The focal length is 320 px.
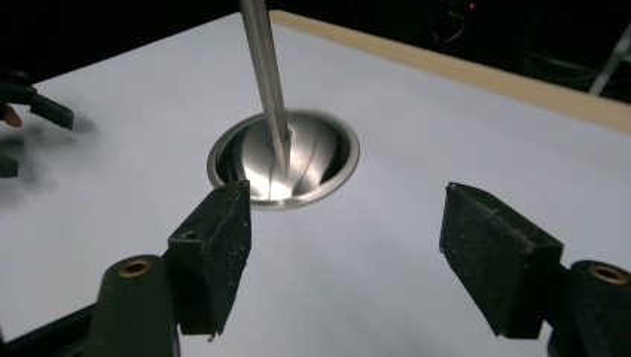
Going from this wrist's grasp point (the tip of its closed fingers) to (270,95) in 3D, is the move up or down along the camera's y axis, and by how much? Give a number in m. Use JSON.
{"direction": "up", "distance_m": 0.074}

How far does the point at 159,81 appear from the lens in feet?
1.472

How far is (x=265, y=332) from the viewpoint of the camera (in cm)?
19.9

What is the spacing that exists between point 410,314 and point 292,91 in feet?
0.946

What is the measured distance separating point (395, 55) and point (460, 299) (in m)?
0.393

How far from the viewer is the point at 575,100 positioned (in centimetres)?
37.7

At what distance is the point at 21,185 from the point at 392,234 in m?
0.363

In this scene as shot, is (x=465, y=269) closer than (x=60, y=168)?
Yes

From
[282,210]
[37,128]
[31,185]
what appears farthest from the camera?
[37,128]

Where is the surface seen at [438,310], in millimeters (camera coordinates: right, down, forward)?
(76, 82, 200)

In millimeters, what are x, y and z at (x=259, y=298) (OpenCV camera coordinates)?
(-37, 80, 215)

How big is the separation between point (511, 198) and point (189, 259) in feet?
0.862

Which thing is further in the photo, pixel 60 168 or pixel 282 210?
pixel 60 168

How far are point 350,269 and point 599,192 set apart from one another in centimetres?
20.7

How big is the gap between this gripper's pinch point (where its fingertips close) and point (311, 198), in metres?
0.159

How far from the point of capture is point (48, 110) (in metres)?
0.343

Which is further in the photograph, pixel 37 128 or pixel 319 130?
pixel 37 128

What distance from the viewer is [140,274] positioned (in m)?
0.063

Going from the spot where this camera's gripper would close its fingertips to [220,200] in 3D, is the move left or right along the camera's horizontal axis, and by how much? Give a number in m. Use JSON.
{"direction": "left", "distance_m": 0.033}

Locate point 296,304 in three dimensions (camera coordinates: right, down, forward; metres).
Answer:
(-0.012, 0.082, 0.210)

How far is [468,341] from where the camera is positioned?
0.611ft

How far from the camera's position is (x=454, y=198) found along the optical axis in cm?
9.2

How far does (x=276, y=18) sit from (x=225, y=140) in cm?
39.3

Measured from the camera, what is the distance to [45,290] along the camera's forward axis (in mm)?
235

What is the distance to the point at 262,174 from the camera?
29.5cm

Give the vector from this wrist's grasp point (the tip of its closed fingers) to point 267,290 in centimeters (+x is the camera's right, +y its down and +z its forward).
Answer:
(-4.1, 7.0, 10.6)

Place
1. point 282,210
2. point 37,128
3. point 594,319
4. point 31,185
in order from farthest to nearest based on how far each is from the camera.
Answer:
1. point 37,128
2. point 31,185
3. point 282,210
4. point 594,319
